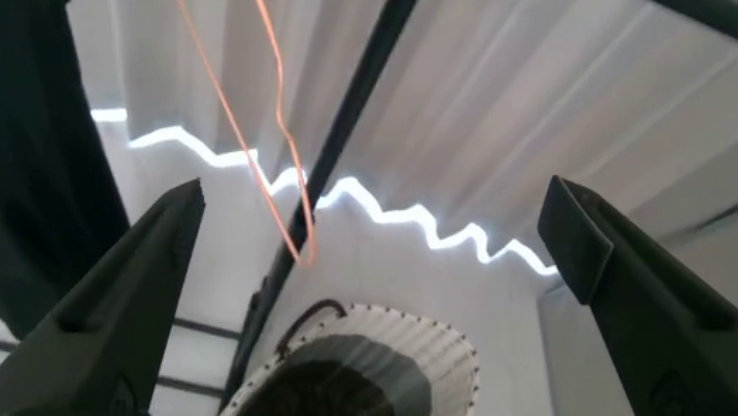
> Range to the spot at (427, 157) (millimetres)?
1304
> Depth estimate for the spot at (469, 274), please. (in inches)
60.4
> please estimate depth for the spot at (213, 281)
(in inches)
47.7
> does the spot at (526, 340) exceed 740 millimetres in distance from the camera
Yes
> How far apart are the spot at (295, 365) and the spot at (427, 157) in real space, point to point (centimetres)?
66.4
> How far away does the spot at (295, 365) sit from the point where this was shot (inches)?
42.0
